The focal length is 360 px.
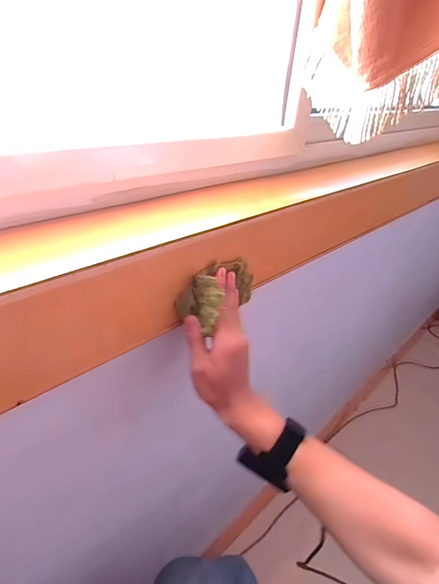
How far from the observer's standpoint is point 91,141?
0.607 meters

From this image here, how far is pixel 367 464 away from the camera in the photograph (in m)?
1.467

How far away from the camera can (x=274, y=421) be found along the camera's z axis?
398 millimetres

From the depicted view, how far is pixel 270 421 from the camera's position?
39.5 cm

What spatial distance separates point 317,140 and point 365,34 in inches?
9.24

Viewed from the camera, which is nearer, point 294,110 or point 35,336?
point 35,336

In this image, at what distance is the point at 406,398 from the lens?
1.526 m

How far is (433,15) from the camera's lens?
1.237 ft

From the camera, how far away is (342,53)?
453 millimetres

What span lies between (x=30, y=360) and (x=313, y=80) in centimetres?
48.1

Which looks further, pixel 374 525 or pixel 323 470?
pixel 323 470

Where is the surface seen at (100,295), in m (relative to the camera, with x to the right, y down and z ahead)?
(-0.104, 0.003, 0.309)

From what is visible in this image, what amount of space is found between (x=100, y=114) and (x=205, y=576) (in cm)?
74.0

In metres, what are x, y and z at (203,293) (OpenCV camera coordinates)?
(-0.017, 0.002, 0.383)

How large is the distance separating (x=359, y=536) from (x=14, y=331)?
0.366 metres

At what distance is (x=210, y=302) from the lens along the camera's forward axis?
378 millimetres

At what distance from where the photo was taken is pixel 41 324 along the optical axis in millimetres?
288

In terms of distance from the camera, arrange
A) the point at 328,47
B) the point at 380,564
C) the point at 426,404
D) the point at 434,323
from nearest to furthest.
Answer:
the point at 380,564
the point at 328,47
the point at 426,404
the point at 434,323

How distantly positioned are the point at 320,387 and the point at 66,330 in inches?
58.45

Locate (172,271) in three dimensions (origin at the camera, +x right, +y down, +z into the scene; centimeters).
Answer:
(-4.7, -2.1, 36.2)

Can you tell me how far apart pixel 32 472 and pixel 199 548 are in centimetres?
41.5

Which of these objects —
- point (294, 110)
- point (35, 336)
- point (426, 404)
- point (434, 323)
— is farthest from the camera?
point (434, 323)

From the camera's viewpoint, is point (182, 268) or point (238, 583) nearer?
point (182, 268)
